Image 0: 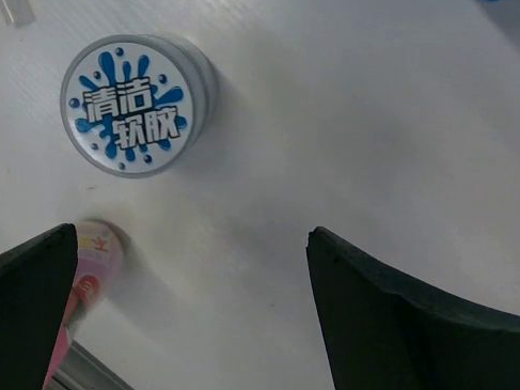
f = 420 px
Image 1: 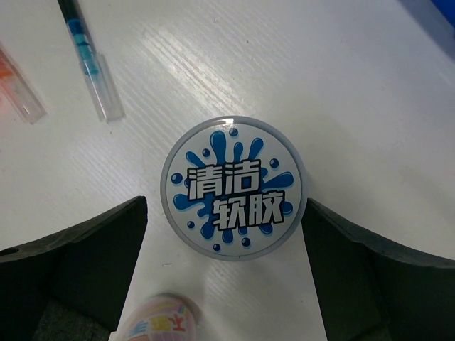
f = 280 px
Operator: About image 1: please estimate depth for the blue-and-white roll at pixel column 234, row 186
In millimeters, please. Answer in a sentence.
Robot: The camera is 123 mm from the blue-and-white roll at pixel column 234, row 186.
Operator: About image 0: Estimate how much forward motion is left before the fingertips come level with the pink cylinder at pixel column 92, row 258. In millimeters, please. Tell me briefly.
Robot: Approximately 42 mm.
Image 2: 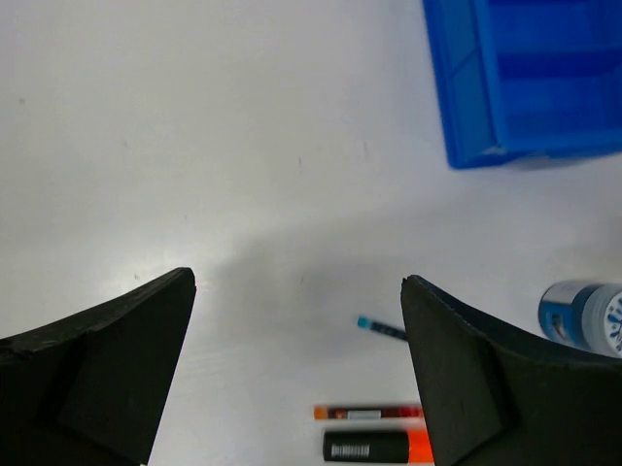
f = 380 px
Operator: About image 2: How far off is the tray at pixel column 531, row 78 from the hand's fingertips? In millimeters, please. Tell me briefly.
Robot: 377 mm.
